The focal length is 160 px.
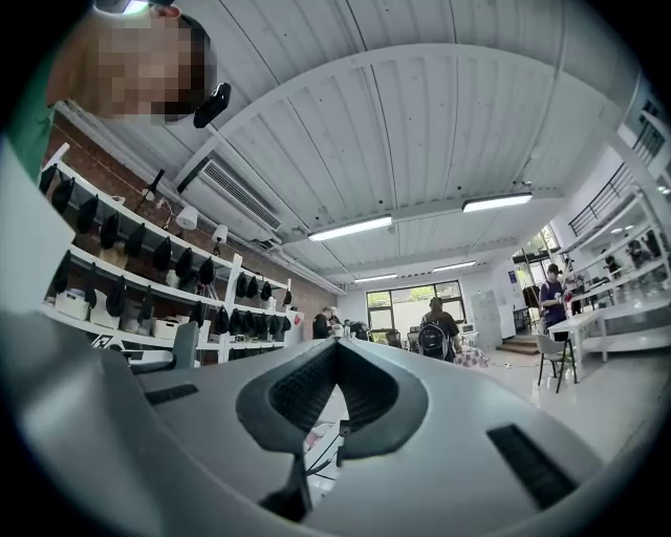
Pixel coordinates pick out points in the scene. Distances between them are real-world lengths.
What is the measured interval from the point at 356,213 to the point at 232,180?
185.3cm

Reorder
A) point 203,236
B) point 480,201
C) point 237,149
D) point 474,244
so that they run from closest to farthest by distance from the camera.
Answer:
point 237,149, point 480,201, point 203,236, point 474,244

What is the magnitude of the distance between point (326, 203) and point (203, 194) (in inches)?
66.64

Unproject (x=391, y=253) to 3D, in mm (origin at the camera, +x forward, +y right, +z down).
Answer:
(3974, 1385, -263)

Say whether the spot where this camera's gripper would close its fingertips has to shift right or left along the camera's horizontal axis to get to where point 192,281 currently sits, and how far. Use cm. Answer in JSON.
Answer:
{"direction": "left", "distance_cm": 146.9}

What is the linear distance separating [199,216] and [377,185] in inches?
100.52

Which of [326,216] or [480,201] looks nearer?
[480,201]

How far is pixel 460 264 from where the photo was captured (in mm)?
3930

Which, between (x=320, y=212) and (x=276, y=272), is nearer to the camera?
(x=320, y=212)

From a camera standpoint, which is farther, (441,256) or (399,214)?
(441,256)

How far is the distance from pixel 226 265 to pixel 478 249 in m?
5.40

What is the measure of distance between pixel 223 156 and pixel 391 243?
341.2 cm

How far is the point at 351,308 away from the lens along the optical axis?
609.4cm

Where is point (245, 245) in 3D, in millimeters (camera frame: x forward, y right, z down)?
(2639, -1673, -318)

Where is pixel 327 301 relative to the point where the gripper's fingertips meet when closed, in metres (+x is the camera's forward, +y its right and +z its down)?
(5.760, -0.383, 1.382)

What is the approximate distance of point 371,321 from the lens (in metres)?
5.95

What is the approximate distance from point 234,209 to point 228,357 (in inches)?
71.22

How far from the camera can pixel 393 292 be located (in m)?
5.98

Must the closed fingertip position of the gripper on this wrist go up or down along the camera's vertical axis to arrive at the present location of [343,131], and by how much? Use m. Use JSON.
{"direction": "up", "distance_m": 1.387}

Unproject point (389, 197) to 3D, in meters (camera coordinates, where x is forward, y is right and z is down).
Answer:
(2.190, 0.762, -0.974)

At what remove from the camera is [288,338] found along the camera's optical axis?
2364 millimetres

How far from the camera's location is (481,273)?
15.225ft

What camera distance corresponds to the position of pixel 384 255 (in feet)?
13.38

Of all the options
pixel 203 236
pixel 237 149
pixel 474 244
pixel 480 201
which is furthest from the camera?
pixel 474 244

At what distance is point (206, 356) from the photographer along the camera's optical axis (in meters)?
1.52

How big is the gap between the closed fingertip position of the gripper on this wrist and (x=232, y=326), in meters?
1.88

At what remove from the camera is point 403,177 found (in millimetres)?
1847
